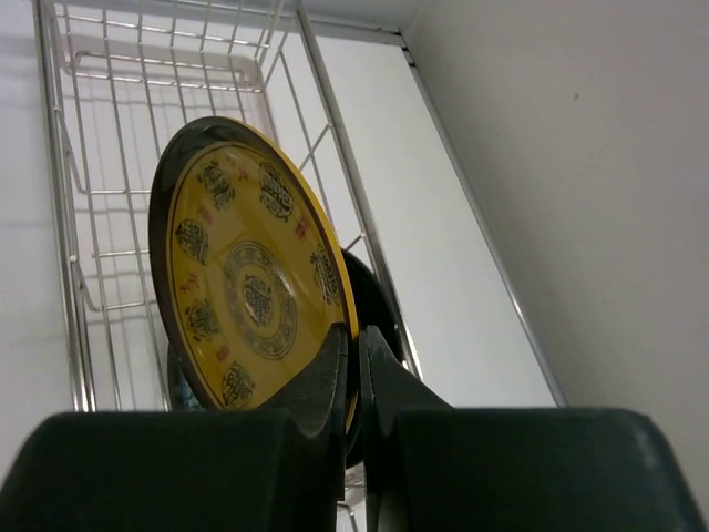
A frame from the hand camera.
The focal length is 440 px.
camera-to-mustard-yellow plate at (250, 289) distance: 19.3 centimeters.
camera-to-black plate at (374, 297) distance: 25.7 centimeters.
camera-to-dish rack at (61, 222) distance: 21.4 centimeters.
camera-to-point (469, 276) distance: 51.3 centimeters.
camera-to-point (48, 285) distance: 31.8 centimeters.
camera-to-point (563, 328) distance: 55.0 centimeters.
point (131, 40) or point (177, 213) farther away: Point (131, 40).
